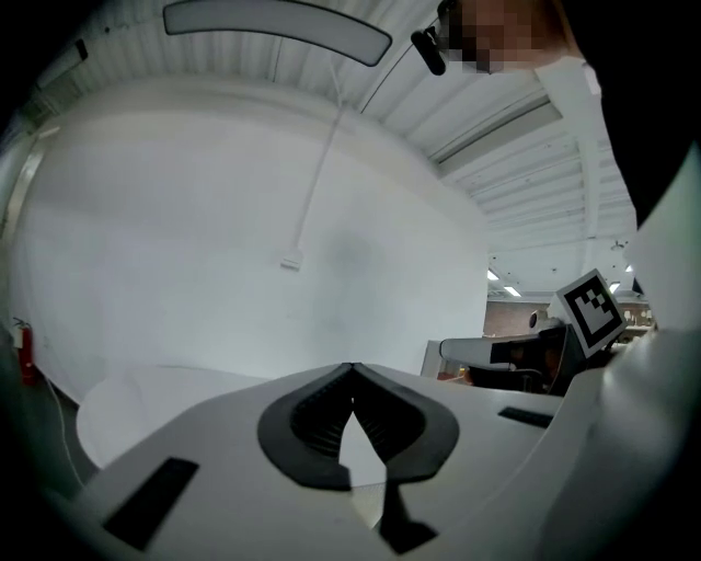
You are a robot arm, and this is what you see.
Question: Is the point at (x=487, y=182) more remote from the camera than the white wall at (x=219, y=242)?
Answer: yes

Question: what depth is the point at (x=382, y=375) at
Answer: 9.0 cm

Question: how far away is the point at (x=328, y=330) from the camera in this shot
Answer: 72.3 cm

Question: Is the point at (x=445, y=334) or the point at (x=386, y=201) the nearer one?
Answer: the point at (x=386, y=201)

